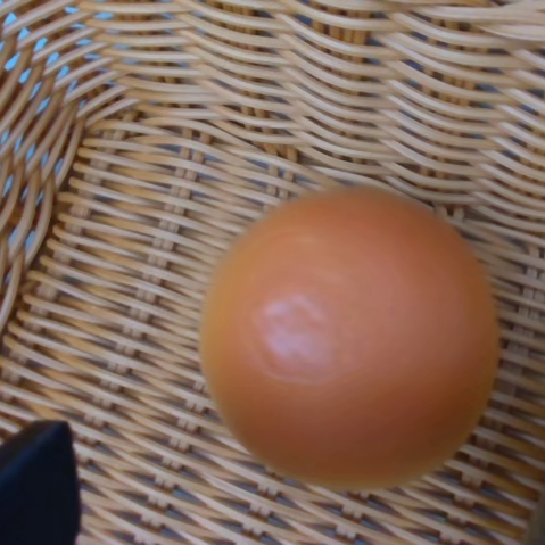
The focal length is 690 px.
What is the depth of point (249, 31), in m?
0.164
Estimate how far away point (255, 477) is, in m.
0.185
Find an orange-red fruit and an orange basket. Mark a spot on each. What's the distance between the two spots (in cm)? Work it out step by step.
Orange-red fruit: at (351, 331), depth ~ 13.1 cm
Orange basket: at (130, 130), depth ~ 19.7 cm
Difference in the image plane ~ 7.9 cm
Depth difference = 19.7 - 13.1 = 6.6 cm
Distance = sqrt(difference in the image plane**2 + depth difference**2) = sqrt(7.9**2 + 6.6**2) = 10.3 cm
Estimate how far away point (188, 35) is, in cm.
16.9
